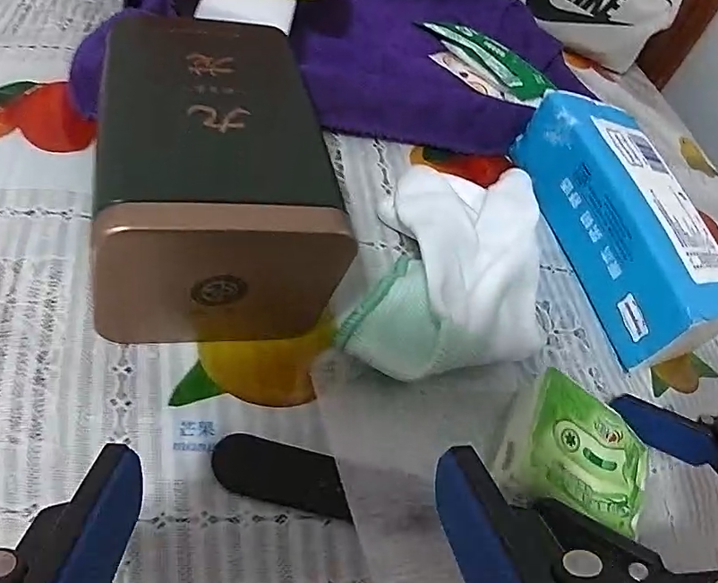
Q1. What's the depth to the spot at pixel (651, 492)?
A1. approximately 0.231 m

Q2. What's the depth to the spot at pixel (430, 471)?
A2. approximately 0.192 m

Q3. What's the depth to the spot at pixel (381, 305)?
A3. approximately 0.198 m

Q4. What's the depth to the spot at pixel (300, 316)?
A4. approximately 0.195 m

